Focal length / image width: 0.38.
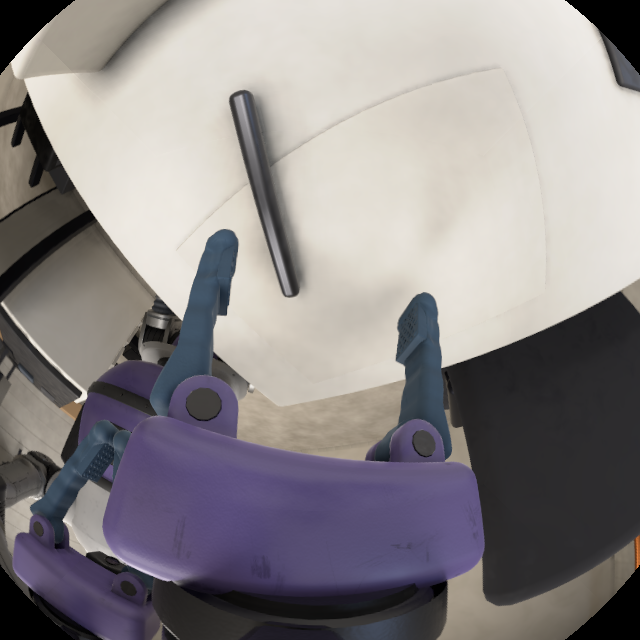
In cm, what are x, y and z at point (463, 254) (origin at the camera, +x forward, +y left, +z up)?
(16.9, -11.7, 5.3)

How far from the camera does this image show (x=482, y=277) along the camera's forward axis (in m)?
0.180

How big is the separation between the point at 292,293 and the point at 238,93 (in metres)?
0.150

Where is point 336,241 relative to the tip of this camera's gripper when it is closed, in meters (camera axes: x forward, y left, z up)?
(0.039, -0.009, 0.035)

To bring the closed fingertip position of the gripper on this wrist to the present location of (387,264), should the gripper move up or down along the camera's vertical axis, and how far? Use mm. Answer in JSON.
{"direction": "up", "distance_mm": 21}

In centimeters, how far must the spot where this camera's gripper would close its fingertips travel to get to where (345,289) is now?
7.0

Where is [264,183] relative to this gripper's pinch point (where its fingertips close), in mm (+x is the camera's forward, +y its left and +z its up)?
(-1, 38, 63)

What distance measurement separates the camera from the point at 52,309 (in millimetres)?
623

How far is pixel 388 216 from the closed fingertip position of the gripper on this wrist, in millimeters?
71

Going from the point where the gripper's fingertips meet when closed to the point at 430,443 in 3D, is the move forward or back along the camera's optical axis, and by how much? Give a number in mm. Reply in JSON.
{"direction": "back", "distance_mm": 71}

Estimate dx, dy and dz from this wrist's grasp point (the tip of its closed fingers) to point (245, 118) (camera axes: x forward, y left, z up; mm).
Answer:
(-31, 47, 95)

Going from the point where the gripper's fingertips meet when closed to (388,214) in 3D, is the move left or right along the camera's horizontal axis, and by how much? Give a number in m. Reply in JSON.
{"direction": "right", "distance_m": 0.045}

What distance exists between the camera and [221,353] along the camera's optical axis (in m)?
0.276

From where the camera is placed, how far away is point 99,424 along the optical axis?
0.089m

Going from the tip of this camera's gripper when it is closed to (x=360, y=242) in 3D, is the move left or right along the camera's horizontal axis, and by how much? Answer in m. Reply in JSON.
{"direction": "right", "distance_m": 0.027}

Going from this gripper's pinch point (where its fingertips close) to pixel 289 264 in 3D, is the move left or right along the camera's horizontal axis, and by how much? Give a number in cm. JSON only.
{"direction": "left", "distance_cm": 2.6}

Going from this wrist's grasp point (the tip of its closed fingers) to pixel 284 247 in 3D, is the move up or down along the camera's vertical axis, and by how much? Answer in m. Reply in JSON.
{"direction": "up", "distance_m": 0.028}

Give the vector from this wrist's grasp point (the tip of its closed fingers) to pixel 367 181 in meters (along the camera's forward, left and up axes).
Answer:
(0.007, -0.028, 0.069)
